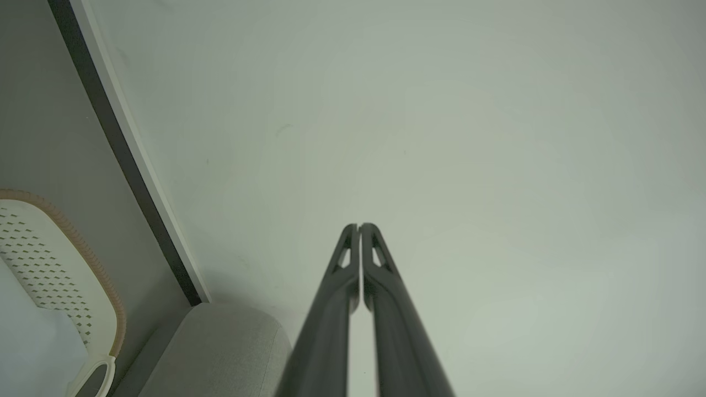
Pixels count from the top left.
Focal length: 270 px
Query: Point column 171, row 319 or point column 589, row 365: which one is nearer the camera?
Result: point column 171, row 319
Query: Point column 94, row 124 or point column 260, row 324: which one is nearer the camera?
Result: point column 94, row 124
Query: Depth to point column 101, row 82, please. [cm] Roughly is fine.
Result: 48
Query: How far is point column 147, row 46 from where the picture was taken, in cm? Roughly is fine.
Result: 46
